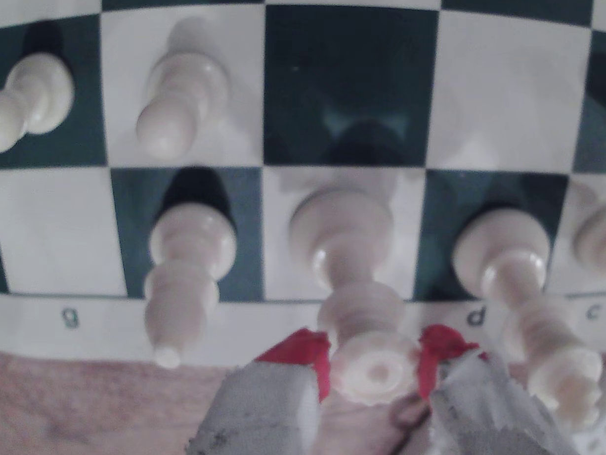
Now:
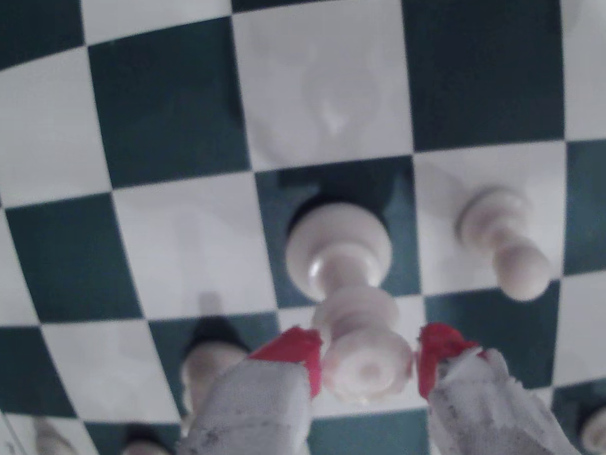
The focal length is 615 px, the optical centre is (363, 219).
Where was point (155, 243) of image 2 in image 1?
out of view
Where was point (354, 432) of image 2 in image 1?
[333, 34]
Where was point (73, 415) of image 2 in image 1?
out of view
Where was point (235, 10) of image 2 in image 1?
out of view
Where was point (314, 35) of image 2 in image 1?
out of view
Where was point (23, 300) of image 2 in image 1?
out of view
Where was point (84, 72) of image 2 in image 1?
out of view
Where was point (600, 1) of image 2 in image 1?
out of view
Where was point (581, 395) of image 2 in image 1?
out of view
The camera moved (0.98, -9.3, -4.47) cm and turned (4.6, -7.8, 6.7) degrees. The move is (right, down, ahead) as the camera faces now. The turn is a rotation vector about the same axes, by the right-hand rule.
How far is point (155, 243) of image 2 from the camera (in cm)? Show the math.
In image 1: out of view, so can't triangulate
Depth ≈ 14.8 cm
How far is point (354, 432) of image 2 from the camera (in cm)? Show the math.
In image 1: (333, 34)
Lens distortion: too large to triangulate
Depth ≈ 17.4 cm
